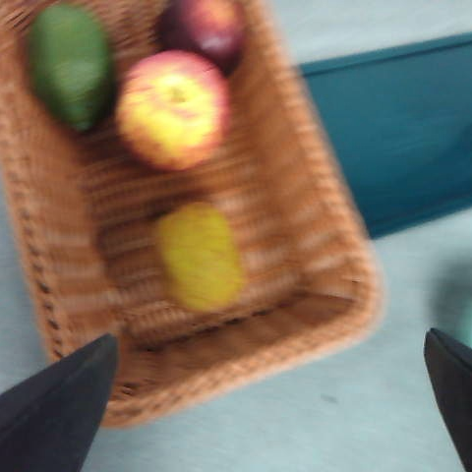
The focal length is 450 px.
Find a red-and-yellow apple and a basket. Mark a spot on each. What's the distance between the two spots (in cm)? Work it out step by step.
Red-and-yellow apple: at (172, 107), depth ≈ 27.0 cm
Basket: at (85, 204), depth ≈ 31.0 cm
Difference across the image ≈ 8.9 cm
Depth difference = 31.0 − 27.0 = 4.0 cm
Distance = √(difference across the image² + depth difference²) = √(8.9² + 4.0²) = 9.8 cm
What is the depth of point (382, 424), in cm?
32.2
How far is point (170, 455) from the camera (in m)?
0.290
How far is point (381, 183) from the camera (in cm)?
37.4
